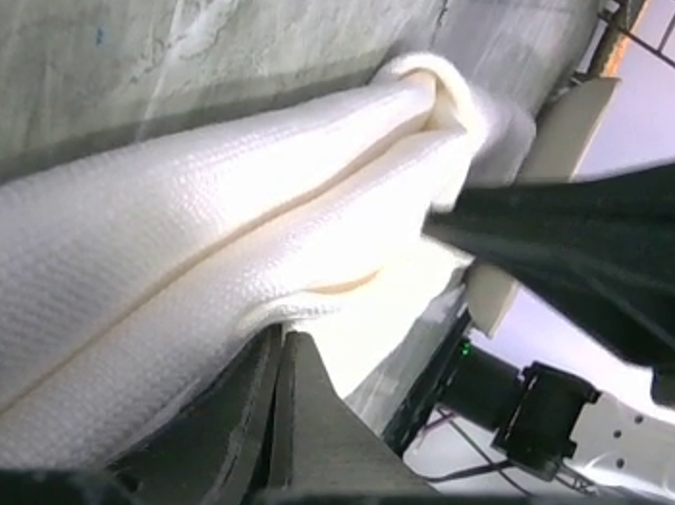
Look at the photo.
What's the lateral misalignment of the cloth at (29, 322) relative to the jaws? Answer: It comes to 21 millimeters to the left.
